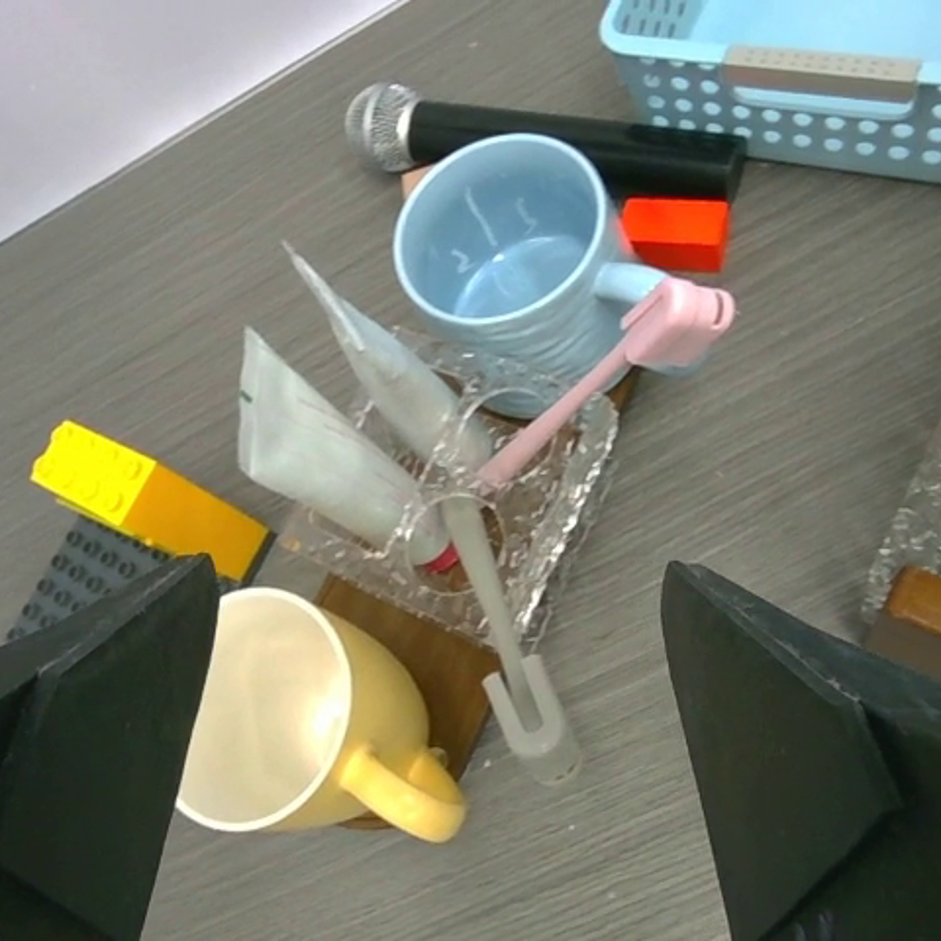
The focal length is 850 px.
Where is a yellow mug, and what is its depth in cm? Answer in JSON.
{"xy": [281, 775], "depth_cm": 34.8}
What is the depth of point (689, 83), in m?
0.41
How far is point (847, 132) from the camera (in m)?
0.39
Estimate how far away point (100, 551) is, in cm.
48.7
